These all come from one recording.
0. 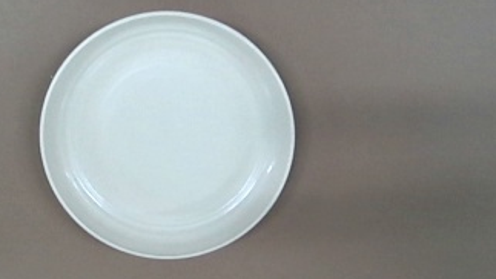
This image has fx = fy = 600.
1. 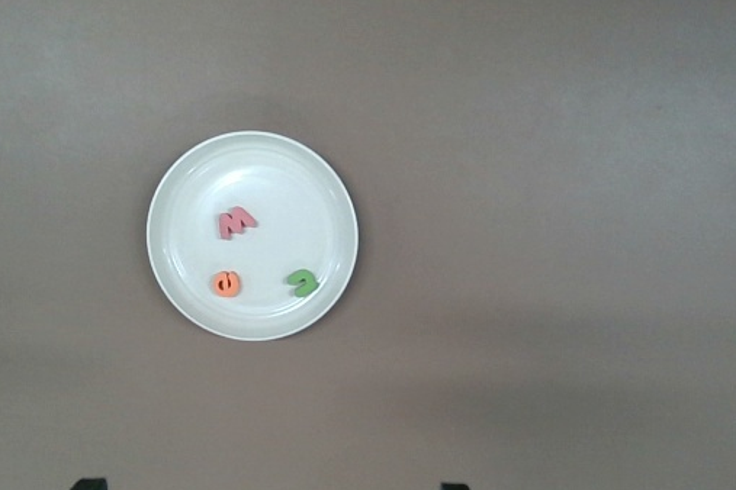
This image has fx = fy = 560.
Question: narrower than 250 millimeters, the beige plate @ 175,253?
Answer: yep

